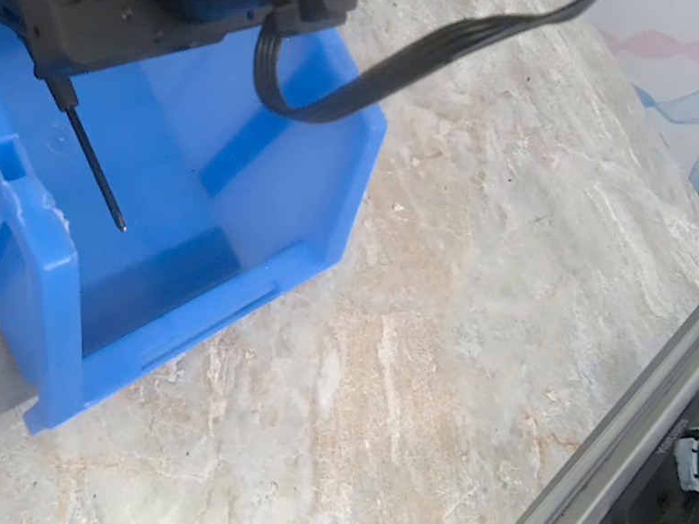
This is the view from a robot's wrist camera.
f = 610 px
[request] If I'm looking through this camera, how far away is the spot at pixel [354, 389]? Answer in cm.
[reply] Estimated at 34.3 cm.
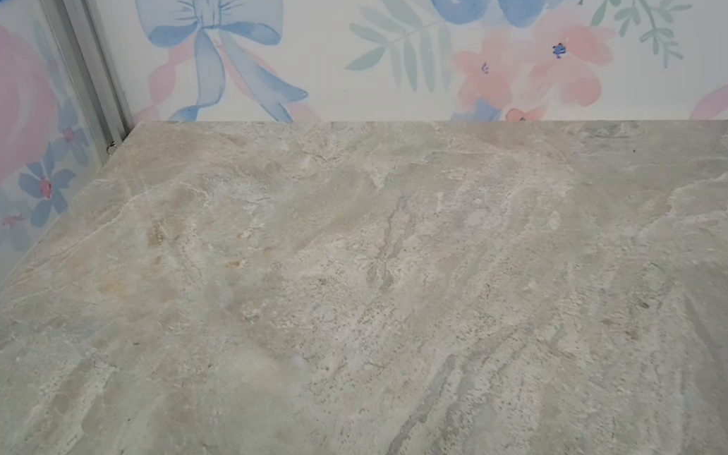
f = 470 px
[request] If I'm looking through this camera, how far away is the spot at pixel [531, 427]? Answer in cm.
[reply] Estimated at 23.6 cm.
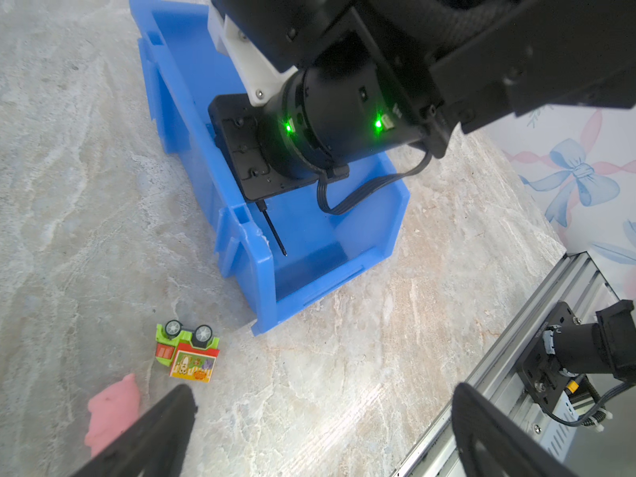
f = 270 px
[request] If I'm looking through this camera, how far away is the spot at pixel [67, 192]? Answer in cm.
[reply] Estimated at 23.2 cm.
